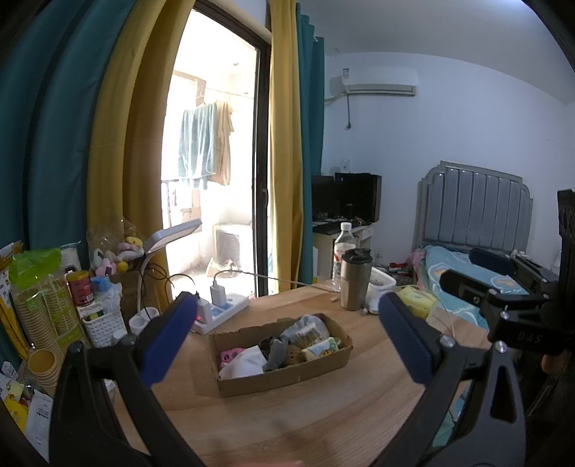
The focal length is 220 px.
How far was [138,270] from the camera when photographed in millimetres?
427

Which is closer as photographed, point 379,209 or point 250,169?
point 250,169

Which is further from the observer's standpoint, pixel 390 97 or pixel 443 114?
pixel 390 97

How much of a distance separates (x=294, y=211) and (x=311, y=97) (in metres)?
1.095

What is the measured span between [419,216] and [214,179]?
200.2 centimetres

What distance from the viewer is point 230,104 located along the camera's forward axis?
174.8 centimetres

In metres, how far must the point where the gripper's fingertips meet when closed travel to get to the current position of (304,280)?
1.357

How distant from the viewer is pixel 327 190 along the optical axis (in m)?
1.955

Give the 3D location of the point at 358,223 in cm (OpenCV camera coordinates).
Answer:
(62.8, -7.2, 183.7)

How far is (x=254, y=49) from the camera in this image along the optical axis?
1146 mm

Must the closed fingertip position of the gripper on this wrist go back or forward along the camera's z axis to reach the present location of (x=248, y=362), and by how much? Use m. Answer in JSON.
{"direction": "forward", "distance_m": 0.204}

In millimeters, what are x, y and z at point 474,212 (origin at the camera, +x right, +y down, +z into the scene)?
(1931, -207, 1642)

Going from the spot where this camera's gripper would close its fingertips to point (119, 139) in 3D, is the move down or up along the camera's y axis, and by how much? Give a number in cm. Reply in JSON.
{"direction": "up", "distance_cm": 28.8}

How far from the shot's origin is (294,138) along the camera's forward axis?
116.7cm

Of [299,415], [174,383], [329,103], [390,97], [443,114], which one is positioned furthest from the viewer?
[329,103]

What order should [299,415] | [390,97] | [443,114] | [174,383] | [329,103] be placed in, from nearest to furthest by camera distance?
[299,415]
[174,383]
[443,114]
[390,97]
[329,103]

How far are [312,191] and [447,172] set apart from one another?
4.728ft

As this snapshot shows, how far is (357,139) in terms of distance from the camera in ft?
7.046

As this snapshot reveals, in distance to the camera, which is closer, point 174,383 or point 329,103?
point 174,383

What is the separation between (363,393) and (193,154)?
1.915 m

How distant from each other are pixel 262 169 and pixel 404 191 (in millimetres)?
1523

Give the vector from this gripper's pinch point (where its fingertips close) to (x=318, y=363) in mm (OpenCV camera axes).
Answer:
(57, 198, 209)

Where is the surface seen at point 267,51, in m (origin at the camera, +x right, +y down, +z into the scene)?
(-0.133, -1.288, 1.169)

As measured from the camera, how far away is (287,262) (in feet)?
4.151

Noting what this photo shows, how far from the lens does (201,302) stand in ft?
1.580

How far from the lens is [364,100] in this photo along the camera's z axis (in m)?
2.017

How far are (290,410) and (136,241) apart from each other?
0.539 metres
